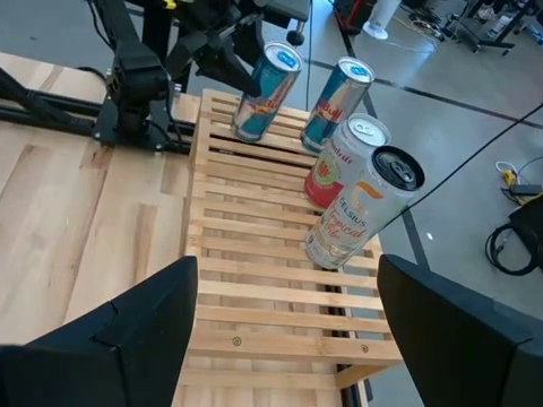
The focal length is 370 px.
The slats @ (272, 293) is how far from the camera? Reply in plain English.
It's roughly 0.400 m from the lens.
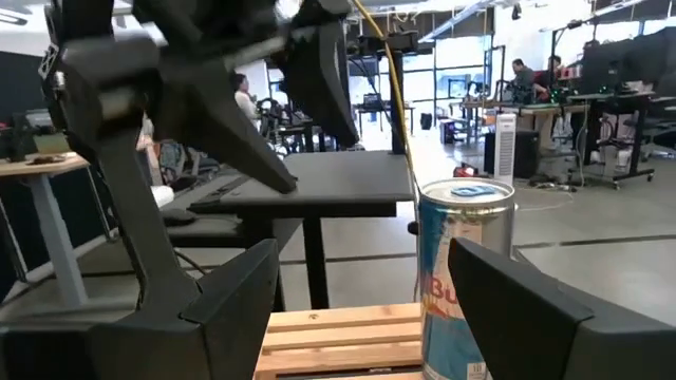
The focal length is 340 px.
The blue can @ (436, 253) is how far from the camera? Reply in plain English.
It's roughly 0.203 m from the lens.
